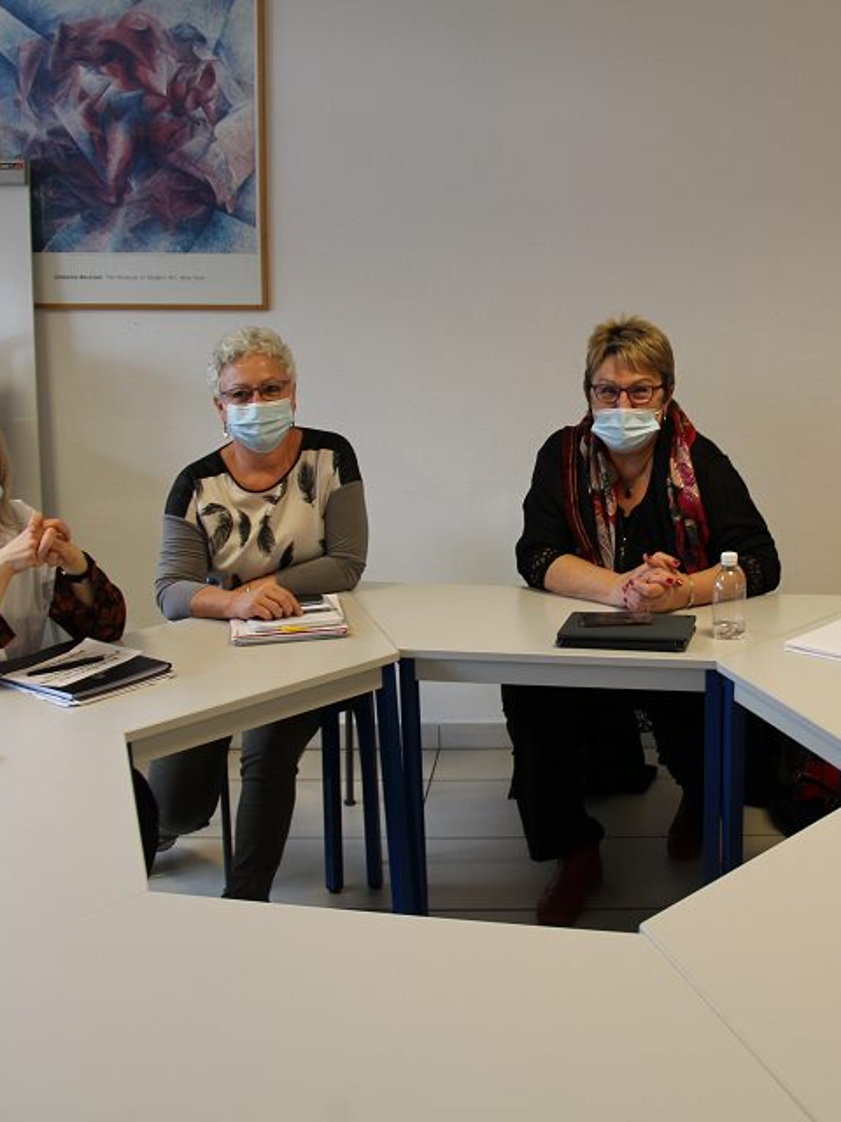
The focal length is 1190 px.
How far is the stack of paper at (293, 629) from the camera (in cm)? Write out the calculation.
Edge pixels: (229, 628), (345, 615)
True span: about 25.4 cm
Span in pixels = sqrt((345 - 229)^2 + (628 - 615)^2) = 117 px
Distance = focal length * true span / span in pixels = 1190 * 25.4 / 117 = 258.3 cm
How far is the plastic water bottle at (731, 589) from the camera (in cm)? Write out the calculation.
Edge pixels: (730, 550), (727, 639)
True span: about 20.6 cm
Span in pixels = sqrt((730 - 727)^2 + (639 - 550)^2) = 89 px
Distance = focal length * true span / span in pixels = 1190 * 20.6 / 89 = 275.4 cm
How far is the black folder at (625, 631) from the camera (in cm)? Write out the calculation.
Edge pixels: (559, 628), (694, 634)
True span: about 28.4 cm
Span in pixels = sqrt((694 - 559)^2 + (634 - 628)^2) = 135 px
Distance = focal length * true span / span in pixels = 1190 * 28.4 / 135 = 250.3 cm
